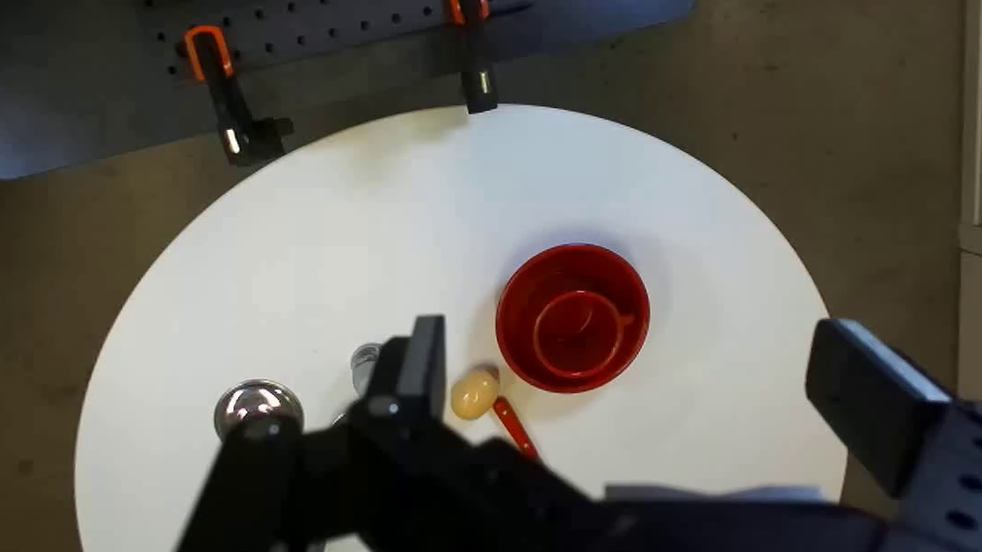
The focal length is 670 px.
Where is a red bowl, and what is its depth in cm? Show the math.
Pixel: (522, 304)
Edge pixels: (495, 319), (649, 319)
Size in the image = 649 - 495 = 154 px
Real size ~ 15.3 cm
Depth = focal length * real size / size in the image = 670 * 15.3 / 154 = 66.6 cm
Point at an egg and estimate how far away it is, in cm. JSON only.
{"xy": [474, 394], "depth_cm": 69.3}
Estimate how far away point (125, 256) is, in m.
1.390
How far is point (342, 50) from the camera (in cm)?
54.7
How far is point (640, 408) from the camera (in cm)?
77.7
